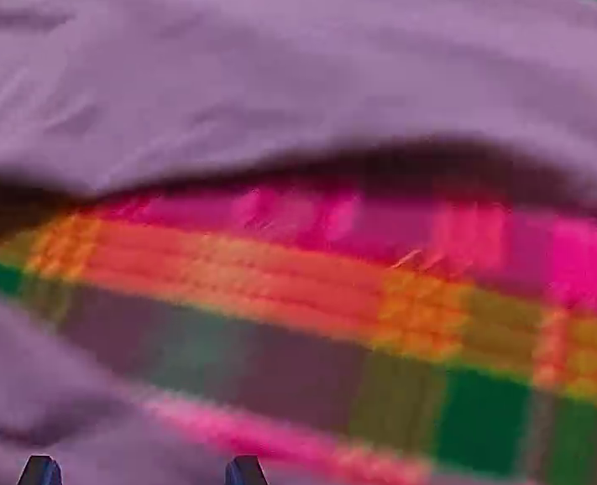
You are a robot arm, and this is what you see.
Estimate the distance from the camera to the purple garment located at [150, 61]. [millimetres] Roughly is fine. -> 233 mm
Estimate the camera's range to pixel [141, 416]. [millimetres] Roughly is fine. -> 156 mm
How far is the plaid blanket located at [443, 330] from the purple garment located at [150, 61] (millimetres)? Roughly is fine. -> 176 mm
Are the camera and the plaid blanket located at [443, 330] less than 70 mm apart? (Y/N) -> N
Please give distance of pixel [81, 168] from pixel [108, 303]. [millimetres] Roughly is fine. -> 62 mm
